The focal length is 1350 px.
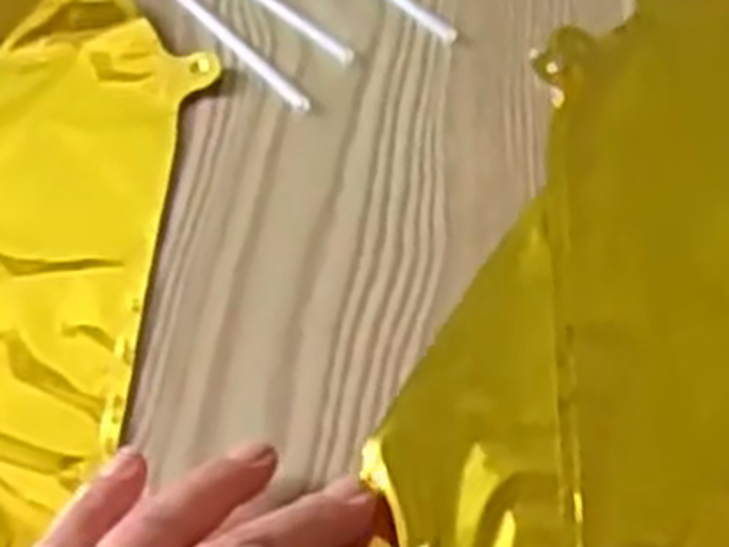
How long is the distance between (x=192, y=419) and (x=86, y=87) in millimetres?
144

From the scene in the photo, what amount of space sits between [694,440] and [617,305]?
0.047 m

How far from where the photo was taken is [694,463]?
1.178ft

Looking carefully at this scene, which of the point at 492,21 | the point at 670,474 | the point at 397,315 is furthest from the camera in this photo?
the point at 492,21

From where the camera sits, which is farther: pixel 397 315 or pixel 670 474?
pixel 397 315

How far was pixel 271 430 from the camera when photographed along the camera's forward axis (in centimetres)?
37.8

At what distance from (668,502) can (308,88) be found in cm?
19.3

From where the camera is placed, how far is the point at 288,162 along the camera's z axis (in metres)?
0.445

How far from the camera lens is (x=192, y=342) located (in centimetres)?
40.2

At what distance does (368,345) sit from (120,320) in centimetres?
7.7

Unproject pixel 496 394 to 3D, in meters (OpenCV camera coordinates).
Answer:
(0.037, 0.034, 0.377)

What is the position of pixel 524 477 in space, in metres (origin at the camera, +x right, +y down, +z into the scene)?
(0.043, 0.054, 0.358)

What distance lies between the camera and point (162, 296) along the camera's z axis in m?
0.415

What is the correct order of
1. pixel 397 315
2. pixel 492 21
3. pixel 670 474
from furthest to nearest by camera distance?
pixel 492 21
pixel 397 315
pixel 670 474

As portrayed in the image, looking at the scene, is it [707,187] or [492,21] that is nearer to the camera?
[707,187]

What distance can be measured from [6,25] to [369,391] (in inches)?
8.08

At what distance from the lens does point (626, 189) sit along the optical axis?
413mm

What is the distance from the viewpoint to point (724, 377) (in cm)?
37.6

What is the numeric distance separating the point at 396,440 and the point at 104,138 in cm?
15.6

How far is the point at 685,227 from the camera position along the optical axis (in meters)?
0.404

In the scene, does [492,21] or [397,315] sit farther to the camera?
[492,21]

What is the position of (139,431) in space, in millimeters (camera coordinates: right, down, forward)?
(-64, 45, 382)

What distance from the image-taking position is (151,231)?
43.3cm
